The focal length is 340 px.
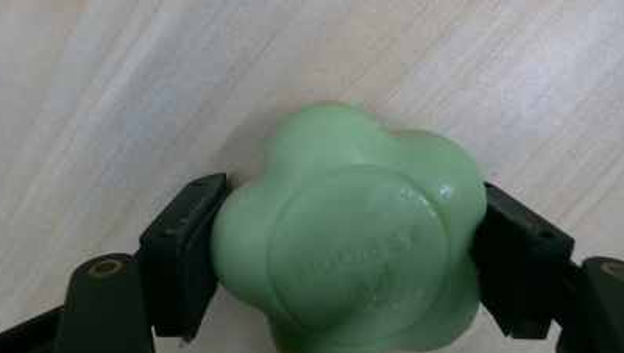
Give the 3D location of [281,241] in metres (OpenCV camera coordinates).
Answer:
(-0.006, 0.013, 0.068)

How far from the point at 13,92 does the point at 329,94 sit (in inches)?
3.76

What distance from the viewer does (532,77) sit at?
0.334 feet

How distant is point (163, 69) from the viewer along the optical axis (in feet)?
0.327

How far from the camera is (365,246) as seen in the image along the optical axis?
0.225 ft

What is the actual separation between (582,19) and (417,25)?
0.049 metres

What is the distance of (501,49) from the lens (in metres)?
0.100

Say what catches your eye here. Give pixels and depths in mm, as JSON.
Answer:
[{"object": "green flower-shaped soap", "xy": [351, 238], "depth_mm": 68}]

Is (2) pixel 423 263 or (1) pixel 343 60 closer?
(2) pixel 423 263

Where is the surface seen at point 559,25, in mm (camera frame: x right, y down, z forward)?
(73, -44, 100)

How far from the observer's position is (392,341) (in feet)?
0.239

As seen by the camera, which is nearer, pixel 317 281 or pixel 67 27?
pixel 317 281

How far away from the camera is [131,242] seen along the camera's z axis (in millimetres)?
108

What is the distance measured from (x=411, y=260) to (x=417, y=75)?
58 millimetres

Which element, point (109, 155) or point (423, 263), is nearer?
point (423, 263)

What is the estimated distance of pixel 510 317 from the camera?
0.236ft

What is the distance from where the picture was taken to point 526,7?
0.099m

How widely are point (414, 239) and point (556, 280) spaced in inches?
1.14
